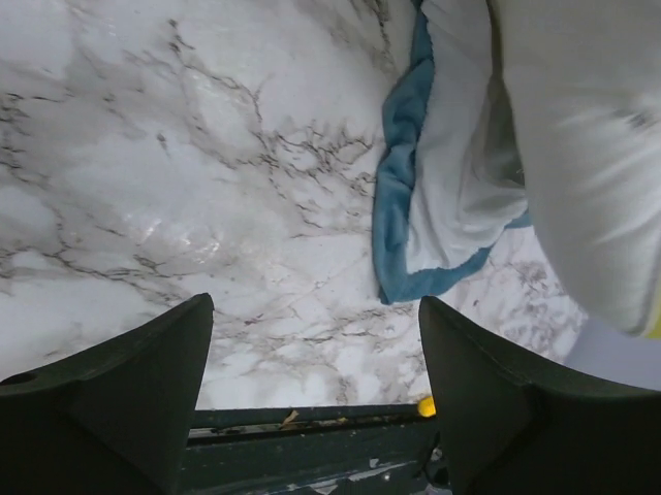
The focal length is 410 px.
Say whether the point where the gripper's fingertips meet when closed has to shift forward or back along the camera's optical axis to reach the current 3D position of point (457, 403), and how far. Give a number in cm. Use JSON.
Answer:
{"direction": "back", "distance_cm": 4.5}

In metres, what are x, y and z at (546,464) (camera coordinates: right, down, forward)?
(0.033, 0.033, 0.063)

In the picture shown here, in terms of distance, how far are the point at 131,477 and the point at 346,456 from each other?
1.289 feet

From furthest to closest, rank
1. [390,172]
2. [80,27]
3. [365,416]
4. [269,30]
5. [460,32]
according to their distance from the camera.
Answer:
[365,416]
[390,172]
[460,32]
[269,30]
[80,27]

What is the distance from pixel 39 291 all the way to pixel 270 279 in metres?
0.131

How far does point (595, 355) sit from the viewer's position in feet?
2.565

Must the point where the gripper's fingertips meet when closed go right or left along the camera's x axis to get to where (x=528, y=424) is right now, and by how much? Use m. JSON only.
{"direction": "right", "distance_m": 0.039}

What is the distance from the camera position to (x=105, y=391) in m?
0.078

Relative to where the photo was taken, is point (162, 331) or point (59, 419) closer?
point (59, 419)

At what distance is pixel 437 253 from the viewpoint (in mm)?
356

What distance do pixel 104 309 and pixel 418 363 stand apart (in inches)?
13.12

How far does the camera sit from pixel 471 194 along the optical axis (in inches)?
12.58

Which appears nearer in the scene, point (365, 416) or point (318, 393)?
point (318, 393)

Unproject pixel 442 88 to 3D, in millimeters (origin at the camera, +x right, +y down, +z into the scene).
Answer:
(75, -114, 279)

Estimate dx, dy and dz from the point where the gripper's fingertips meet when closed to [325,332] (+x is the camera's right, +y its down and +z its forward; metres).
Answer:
(0.000, 0.048, 0.189)

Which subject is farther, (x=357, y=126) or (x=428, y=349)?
(x=357, y=126)

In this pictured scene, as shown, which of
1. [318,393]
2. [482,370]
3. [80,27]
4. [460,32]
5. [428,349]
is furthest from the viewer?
[318,393]

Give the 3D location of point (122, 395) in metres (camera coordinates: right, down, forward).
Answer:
(-0.044, 0.030, 0.084)

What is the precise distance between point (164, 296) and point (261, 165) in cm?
9.7

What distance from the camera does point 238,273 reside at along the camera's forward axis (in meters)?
0.264

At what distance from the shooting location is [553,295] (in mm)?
616

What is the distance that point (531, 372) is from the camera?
7.7cm

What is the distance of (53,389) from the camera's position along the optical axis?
65 mm

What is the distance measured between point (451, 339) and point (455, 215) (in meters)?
0.237

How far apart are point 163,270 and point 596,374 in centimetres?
84.6

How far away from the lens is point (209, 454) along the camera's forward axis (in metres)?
0.311

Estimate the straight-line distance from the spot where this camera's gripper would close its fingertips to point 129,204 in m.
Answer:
0.123
